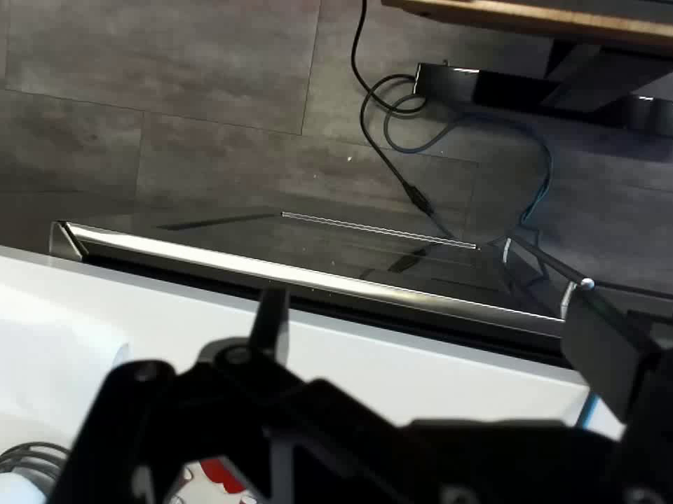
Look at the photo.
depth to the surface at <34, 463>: 0.54 m
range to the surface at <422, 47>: 1.24 m
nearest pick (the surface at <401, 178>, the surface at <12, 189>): the surface at <401, 178>
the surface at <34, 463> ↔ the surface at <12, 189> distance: 1.23 m
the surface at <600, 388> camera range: 0.14 m
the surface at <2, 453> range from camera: 0.57 m
